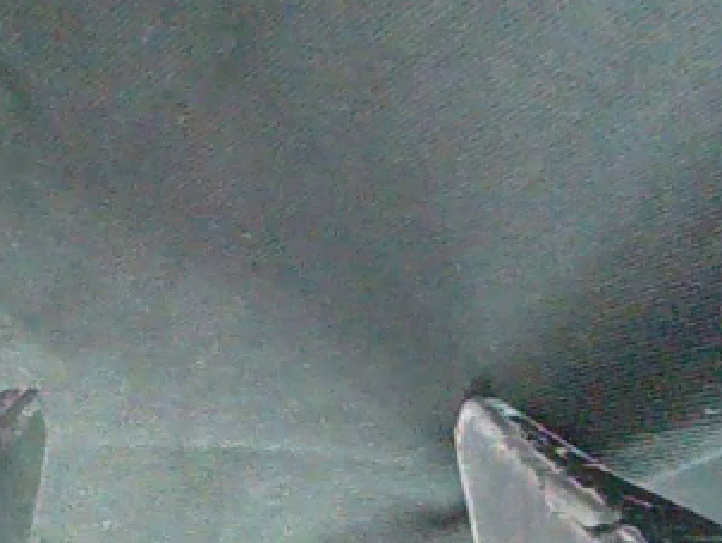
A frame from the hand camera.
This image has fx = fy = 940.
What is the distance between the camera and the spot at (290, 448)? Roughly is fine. 17 cm
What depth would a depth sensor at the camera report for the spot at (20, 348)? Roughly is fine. 17 cm
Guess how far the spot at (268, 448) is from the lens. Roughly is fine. 17 cm
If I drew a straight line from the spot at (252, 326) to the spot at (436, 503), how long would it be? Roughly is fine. 5 cm
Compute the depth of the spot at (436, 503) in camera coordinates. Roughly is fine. 16 cm
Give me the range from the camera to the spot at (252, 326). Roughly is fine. 15 cm
